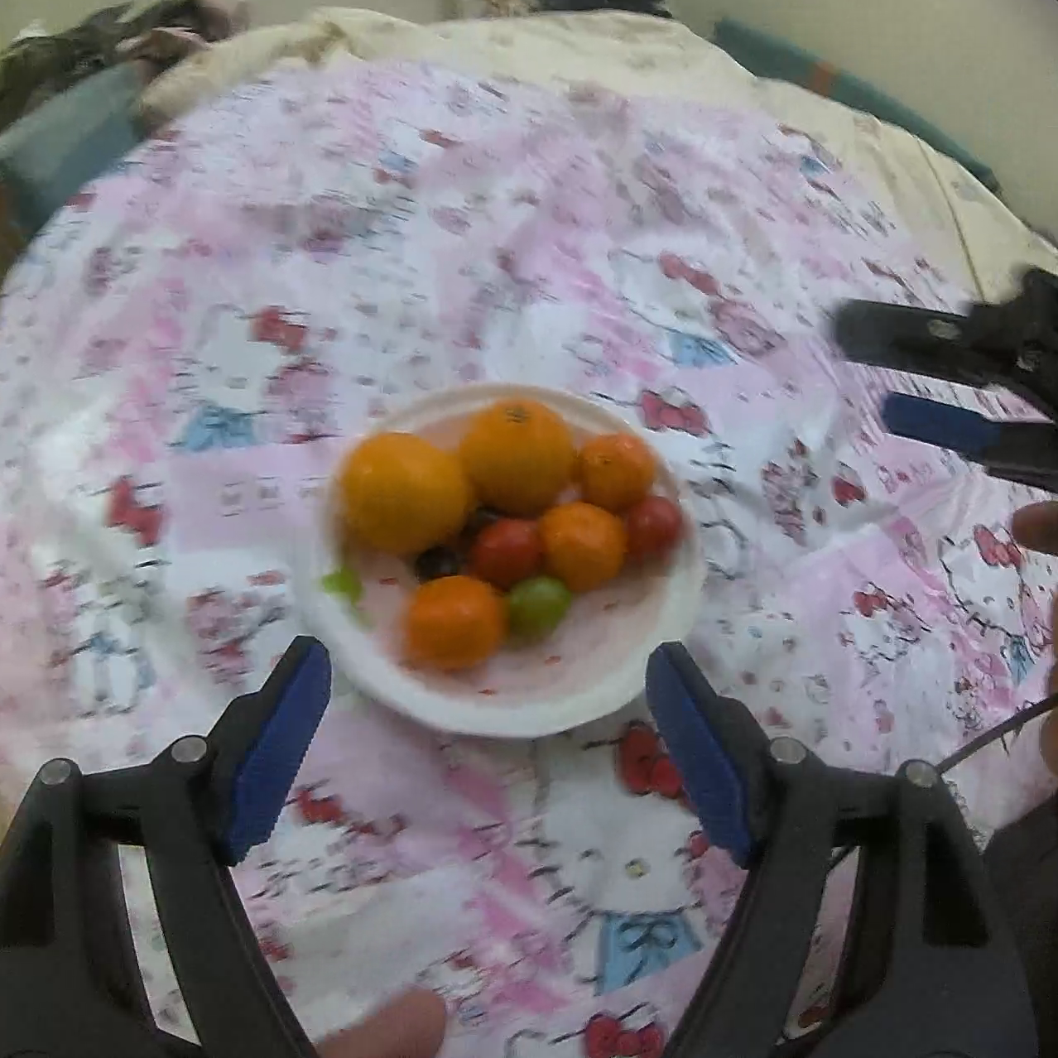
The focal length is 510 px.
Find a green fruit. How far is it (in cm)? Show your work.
Pixel: (541, 601)
Endpoints: (537, 577), (542, 638)
Apparent span = √((542 - 537)² + (638 - 577)²) = 61 px
Real span ≈ 2.9 cm
Depth = focal length · real span / apparent span = 510 · 2.9 / 61 = 24.2 cm
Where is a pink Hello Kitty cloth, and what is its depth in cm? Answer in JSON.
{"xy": [324, 249], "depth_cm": 36.1}
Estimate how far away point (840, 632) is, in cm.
23.9
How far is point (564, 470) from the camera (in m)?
0.254
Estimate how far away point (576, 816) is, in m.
0.201
